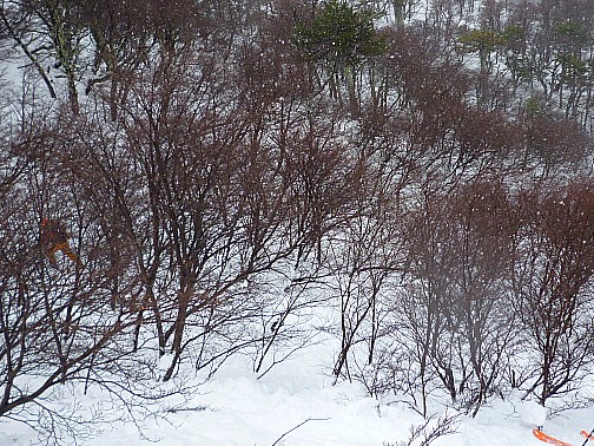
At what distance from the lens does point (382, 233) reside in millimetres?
12937

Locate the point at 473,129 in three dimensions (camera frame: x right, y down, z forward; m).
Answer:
(8.98, -4.77, 22.70)

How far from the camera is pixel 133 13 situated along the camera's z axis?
18.4 m

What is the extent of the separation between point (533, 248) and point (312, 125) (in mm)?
7869

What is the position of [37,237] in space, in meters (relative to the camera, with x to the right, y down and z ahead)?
(-4.18, 0.22, 8.05)

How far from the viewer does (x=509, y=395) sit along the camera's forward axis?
10376 mm

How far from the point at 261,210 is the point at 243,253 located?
1.74m

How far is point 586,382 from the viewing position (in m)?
11.2

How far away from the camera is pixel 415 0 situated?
169ft

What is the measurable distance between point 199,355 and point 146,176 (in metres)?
4.19

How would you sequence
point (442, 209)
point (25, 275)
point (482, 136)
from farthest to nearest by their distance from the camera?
point (482, 136)
point (442, 209)
point (25, 275)

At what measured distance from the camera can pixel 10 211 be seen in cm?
763

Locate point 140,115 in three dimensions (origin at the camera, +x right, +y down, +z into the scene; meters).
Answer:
(-3.65, -2.57, 11.27)

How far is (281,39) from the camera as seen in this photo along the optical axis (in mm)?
24868

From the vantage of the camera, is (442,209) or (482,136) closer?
(442,209)

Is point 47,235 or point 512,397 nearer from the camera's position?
point 47,235

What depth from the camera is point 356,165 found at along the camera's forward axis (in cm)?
1674

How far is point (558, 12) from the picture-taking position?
169 feet

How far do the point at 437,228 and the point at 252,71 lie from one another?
10226mm

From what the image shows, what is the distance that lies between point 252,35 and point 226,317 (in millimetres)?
21297

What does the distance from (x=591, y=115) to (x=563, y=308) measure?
45875 millimetres

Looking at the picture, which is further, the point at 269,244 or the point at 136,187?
the point at 269,244

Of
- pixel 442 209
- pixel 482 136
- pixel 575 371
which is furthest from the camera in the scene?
pixel 482 136
